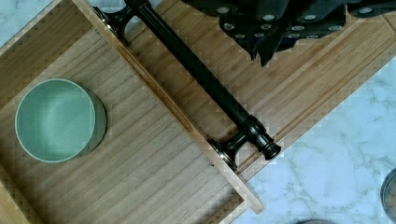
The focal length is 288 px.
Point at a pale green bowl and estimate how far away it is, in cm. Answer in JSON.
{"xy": [58, 120], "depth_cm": 43.1}
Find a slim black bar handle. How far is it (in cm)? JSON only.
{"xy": [201, 77], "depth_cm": 36.6}
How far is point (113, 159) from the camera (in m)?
0.426
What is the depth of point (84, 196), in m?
0.424
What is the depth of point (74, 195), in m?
0.425
